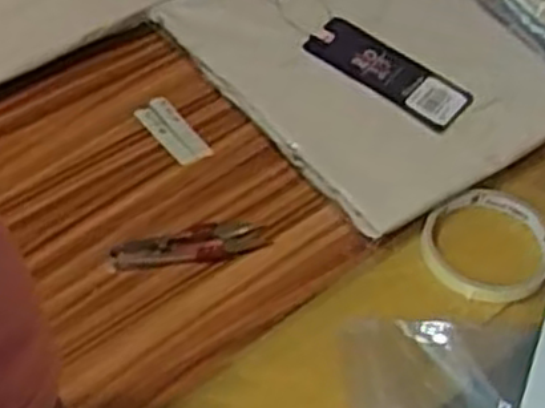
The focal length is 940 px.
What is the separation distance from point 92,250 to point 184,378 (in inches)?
4.31

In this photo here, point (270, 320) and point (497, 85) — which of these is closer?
point (270, 320)

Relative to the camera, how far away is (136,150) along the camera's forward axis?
0.66 m

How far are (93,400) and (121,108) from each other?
0.24m

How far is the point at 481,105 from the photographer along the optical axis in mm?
682

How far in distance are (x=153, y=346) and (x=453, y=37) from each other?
0.35m

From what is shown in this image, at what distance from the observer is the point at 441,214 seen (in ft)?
2.09

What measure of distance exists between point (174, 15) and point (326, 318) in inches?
10.64

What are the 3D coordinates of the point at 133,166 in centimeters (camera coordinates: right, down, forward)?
(-9.7, -2.6, 65.3)

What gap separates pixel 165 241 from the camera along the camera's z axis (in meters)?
0.60

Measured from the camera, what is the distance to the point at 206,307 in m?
0.58

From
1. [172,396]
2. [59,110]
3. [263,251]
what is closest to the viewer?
[172,396]

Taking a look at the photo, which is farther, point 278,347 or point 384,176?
point 384,176

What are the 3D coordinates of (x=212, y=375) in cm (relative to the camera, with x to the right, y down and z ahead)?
(-3.6, 10.1, 55.1)

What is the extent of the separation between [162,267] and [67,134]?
0.456 feet

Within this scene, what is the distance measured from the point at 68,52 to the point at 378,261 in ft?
0.93

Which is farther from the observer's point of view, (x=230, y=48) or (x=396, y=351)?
(x=230, y=48)

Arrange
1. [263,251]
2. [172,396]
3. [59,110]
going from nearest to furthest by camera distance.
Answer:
1. [172,396]
2. [263,251]
3. [59,110]

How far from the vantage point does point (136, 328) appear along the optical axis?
0.57 metres

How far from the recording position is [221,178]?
65.2 centimetres

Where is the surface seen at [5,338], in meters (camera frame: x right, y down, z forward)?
(-0.097, 0.049, 0.333)

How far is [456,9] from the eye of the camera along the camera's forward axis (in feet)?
2.53

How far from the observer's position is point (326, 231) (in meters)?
0.63
